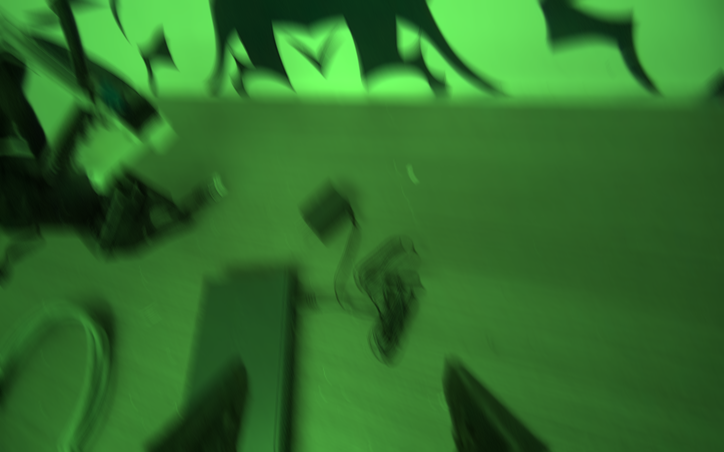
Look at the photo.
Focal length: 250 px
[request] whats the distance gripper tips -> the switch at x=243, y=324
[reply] 19.7 cm
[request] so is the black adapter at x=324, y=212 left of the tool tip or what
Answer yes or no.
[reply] yes
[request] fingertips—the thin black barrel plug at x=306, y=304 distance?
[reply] 17.0 cm
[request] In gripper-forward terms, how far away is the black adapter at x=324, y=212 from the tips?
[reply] 19.6 cm
